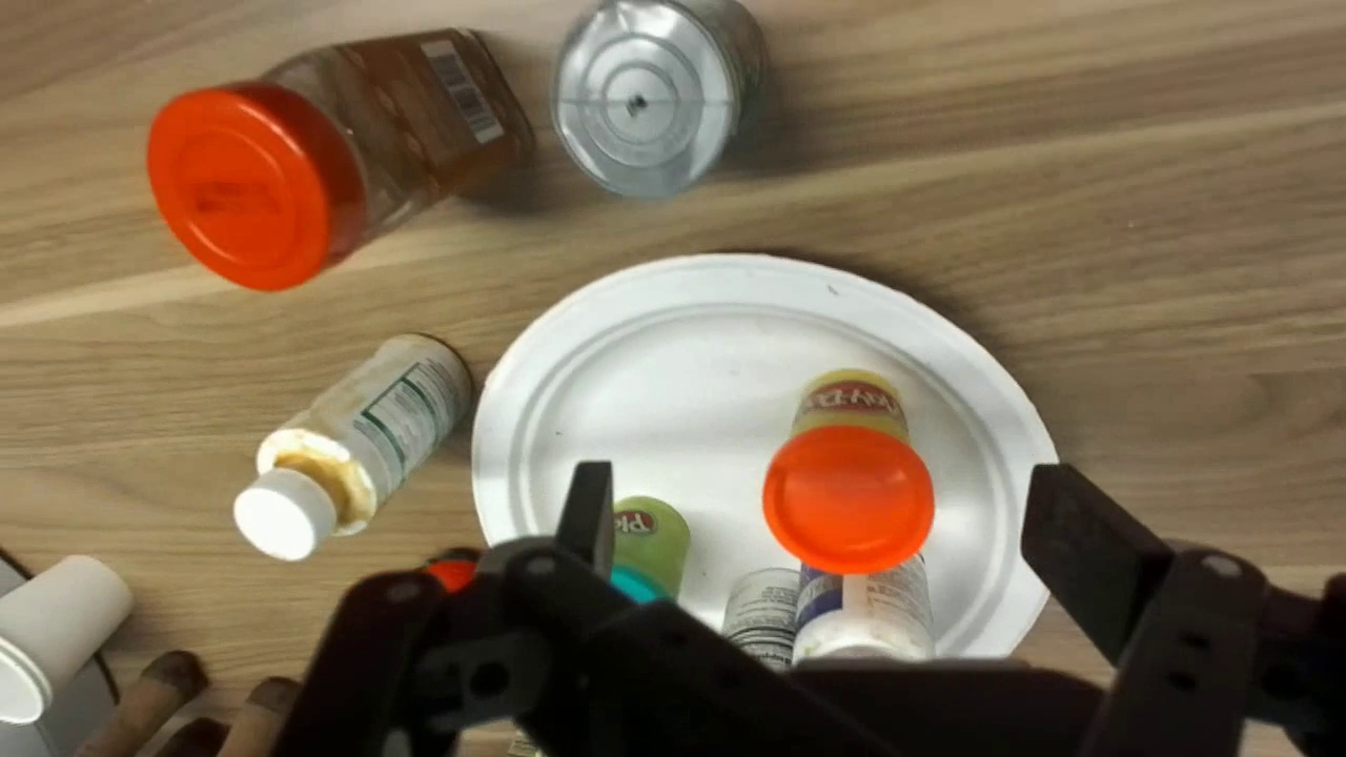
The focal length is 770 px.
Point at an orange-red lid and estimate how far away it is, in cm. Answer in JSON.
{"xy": [255, 171], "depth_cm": 16.3}
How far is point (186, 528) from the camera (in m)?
0.392
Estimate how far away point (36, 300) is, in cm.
34.2
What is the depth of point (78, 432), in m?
0.376
